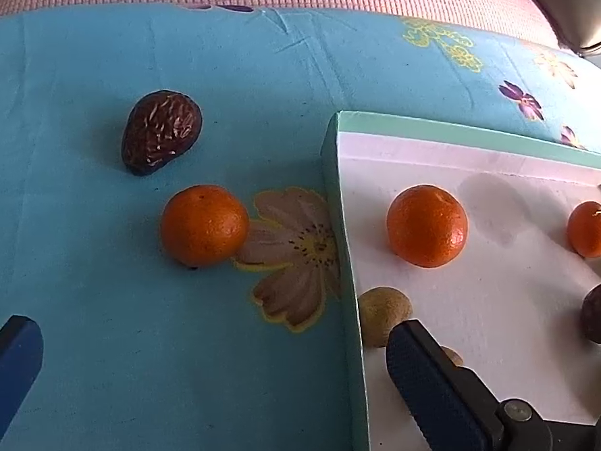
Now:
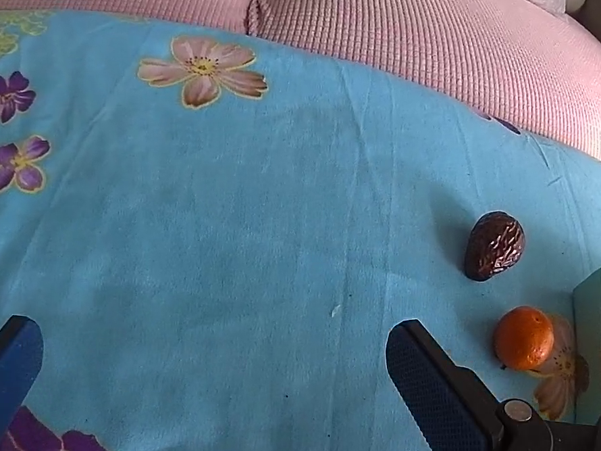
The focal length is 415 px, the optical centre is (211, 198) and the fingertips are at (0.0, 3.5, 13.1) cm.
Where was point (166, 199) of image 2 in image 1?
out of view
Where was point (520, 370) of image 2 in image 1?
[218, 267]
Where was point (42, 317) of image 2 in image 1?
out of view
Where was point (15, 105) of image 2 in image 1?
out of view
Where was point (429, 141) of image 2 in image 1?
[102, 53]
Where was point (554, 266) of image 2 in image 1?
[284, 134]
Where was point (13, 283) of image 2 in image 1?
out of view
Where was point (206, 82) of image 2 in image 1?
out of view
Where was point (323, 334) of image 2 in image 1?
out of view
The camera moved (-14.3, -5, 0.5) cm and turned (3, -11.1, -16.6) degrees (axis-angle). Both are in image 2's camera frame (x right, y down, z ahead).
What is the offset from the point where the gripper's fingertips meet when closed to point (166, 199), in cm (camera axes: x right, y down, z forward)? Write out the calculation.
In image 1: out of view, so can't triangulate
Estimated depth ≈ 21.2 cm
Right of the camera = (x - centre x) × depth / focal length = (166 - 211) × 21.2 / 415 = -2.3 cm
Down from the camera = (y - centre y) × depth / focal length = (199 - 198) × 21.2 / 415 = 0.1 cm
From the fingertips = (right, down, depth) - fingertips = (-2.3, 0.1, 21.2) - (0.0, 3.5, 13.1) = (-2.3, -3.4, 8.1) cm
Would closing now pinch that exact spot? no
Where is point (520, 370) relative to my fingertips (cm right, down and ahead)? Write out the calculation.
In image 1: (218, 267)
Lens distortion: too large to triangulate
Estimated depth ≈ 15.8 cm
Right of the camera ≈ 16.1 cm
Down from the camera ≈ 8.9 cm
From the fingertips = (right, down, depth) - fingertips = (16.1, 8.9, 15.8) - (0.0, 3.5, 13.1) = (16.1, 5.4, 2.7) cm
Would closing now pinch that exact spot? no
